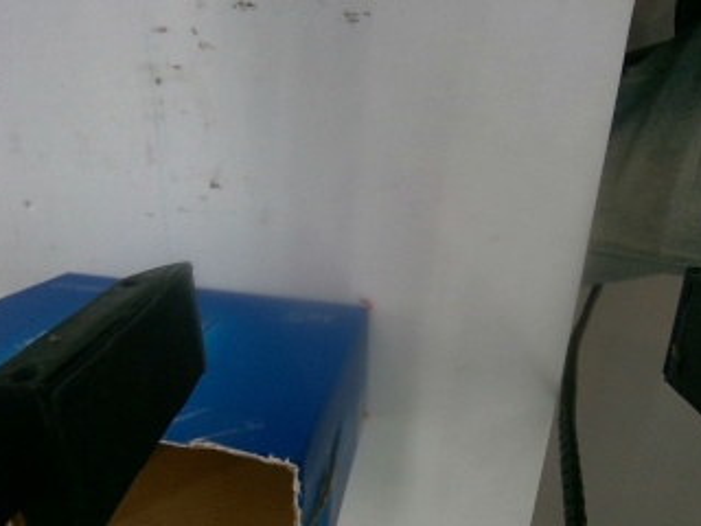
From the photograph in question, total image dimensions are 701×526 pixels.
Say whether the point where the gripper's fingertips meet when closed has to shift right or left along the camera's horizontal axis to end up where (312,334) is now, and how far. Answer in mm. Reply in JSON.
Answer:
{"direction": "left", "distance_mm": 42}

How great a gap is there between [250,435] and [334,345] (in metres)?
0.090

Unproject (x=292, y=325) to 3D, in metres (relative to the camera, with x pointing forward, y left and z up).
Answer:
(0.317, 0.038, -0.041)

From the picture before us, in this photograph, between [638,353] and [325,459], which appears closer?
[325,459]

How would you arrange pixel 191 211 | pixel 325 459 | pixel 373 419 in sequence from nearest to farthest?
pixel 325 459 < pixel 191 211 < pixel 373 419

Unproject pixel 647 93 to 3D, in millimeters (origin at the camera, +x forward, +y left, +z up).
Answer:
(401, -264, 151)

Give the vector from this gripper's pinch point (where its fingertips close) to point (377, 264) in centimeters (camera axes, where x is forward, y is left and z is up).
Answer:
(22.3, -0.2, 0.7)

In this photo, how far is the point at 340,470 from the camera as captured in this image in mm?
297

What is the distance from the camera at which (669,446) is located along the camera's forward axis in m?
1.053

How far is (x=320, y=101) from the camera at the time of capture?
12.18 inches

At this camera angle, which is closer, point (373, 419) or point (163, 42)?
point (163, 42)

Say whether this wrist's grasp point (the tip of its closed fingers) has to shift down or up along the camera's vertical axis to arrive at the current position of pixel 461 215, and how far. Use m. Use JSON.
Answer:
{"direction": "up", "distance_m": 0.039}

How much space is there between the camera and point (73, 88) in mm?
343

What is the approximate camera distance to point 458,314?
335mm

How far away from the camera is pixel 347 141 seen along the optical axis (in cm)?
31.4

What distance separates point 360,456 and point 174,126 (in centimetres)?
29.0

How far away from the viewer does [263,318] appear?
326mm

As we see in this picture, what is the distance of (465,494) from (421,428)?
0.072 metres

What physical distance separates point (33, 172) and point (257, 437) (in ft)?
0.940

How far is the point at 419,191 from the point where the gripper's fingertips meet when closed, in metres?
0.211

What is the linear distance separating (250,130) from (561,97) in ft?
0.658

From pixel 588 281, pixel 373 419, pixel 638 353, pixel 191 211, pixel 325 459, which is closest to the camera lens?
pixel 325 459

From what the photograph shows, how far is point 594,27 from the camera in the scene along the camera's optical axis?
0.264 metres

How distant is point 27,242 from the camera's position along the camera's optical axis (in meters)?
0.392

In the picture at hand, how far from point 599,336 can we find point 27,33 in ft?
3.488

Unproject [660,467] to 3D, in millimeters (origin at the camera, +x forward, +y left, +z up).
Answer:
(1074, -740, -490)

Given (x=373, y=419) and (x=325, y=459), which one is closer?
(x=325, y=459)
